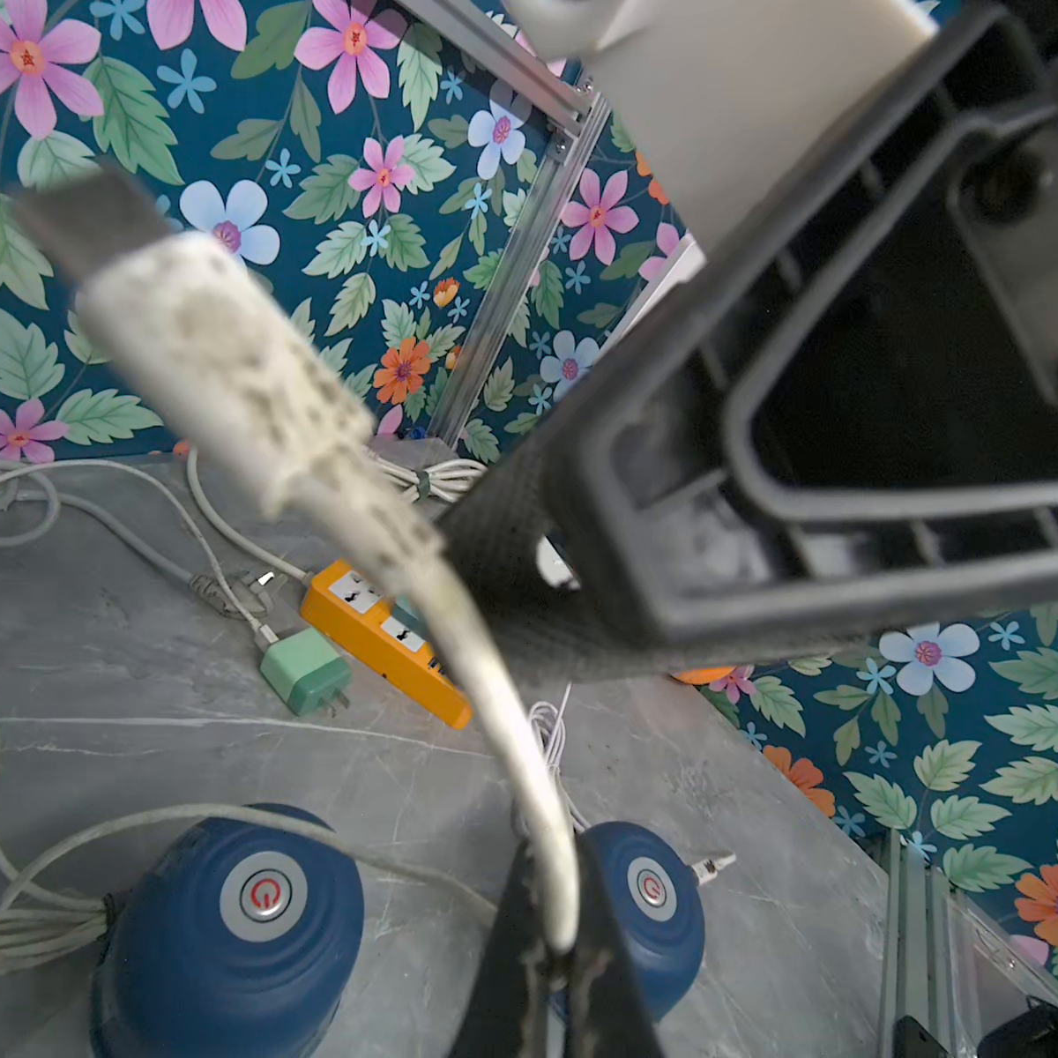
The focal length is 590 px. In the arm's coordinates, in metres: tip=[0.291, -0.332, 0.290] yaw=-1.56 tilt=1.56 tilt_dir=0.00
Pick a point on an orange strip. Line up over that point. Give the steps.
Orange strip: at (390, 642)
Where the gripper would land: below the image
Gap right in the image ≈ -0.030 m
Gap up in the image ≈ 0.305 m
Image right, in the arm's axes = (cos(yaw), sin(yaw)) = (cos(-1.56), sin(-1.56)) = (0.011, -1.000)
Image up, in the arm's axes = (-sin(yaw), cos(yaw)) = (1.000, 0.011)
Move = gap right × image right + gap up × image up = -0.030 × (0.011, -1.000) + 0.305 × (1.000, 0.011) = (0.305, 0.033) m
Target = tip + move = (0.291, -0.332) + (0.305, 0.033) = (0.596, -0.299) m
Distance to move = √(0.305² + 0.033²) = 0.307 m
Lined up to begin with (within 0.02 m)? 0.307 ≥ 0.02, so no
